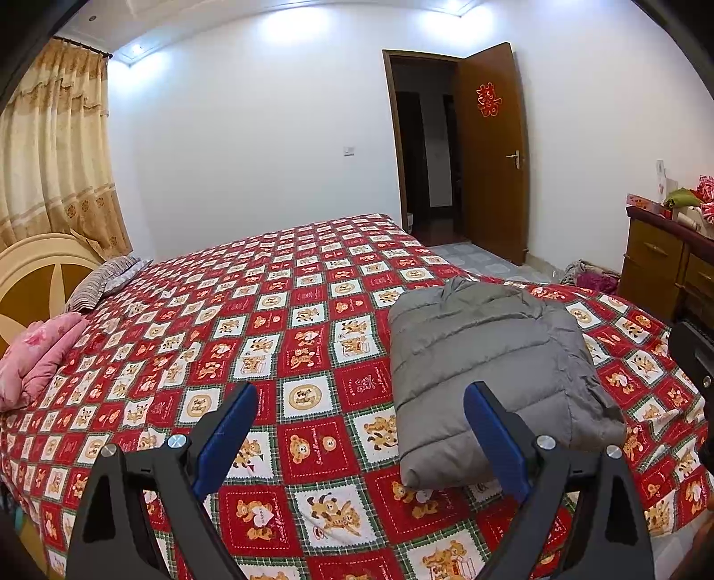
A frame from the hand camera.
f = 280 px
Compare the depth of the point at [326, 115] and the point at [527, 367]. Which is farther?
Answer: The point at [326, 115].
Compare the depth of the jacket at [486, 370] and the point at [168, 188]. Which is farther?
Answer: The point at [168, 188].
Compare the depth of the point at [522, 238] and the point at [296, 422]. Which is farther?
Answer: The point at [522, 238].
